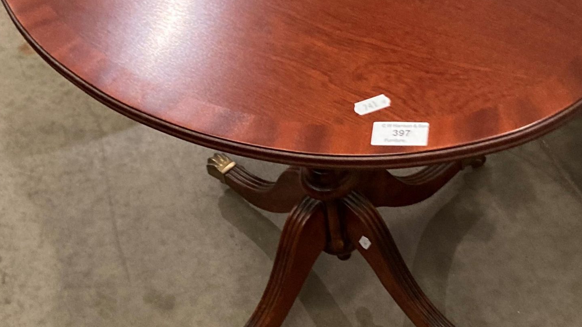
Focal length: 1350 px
How far back from the lens is the white auction label seen at (400, 134)? (Unit: cm) Roughly 140 centimetres from the viewpoint.
How much length does the white auction label seen at (400, 134) have? (Unit: cm) Looks like 6 centimetres.
